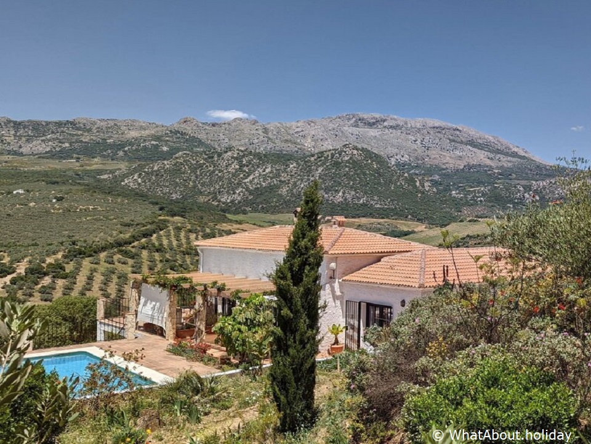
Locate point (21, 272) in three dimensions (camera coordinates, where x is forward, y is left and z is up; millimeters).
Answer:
(35469, 21563, -3993)

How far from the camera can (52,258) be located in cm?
4094

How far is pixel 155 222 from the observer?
191ft

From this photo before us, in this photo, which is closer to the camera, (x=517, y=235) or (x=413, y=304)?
(x=517, y=235)

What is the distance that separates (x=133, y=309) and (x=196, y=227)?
4042cm

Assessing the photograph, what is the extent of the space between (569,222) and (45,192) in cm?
7719

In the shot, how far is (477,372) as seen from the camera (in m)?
6.77

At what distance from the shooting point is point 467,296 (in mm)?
10516

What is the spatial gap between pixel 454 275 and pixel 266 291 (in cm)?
701

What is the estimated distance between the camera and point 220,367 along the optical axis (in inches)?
580

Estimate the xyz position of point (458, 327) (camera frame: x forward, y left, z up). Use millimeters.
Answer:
(9422, -3401, -2192)

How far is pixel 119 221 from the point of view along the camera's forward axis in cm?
5853

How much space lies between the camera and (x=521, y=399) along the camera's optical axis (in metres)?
6.00

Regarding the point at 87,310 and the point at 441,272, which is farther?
the point at 87,310

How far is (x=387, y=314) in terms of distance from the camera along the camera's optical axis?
16.2 meters

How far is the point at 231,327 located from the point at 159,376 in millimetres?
2617

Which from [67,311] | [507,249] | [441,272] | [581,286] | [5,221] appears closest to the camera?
[581,286]

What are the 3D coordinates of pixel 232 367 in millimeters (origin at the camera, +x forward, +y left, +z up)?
(14766, 2065, -4745)

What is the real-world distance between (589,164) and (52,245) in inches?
1838

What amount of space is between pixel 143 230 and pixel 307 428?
154 feet

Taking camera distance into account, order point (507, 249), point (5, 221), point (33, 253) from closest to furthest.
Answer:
point (507, 249) → point (33, 253) → point (5, 221)

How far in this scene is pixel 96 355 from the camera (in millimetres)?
17078

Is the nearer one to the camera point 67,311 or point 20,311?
point 20,311
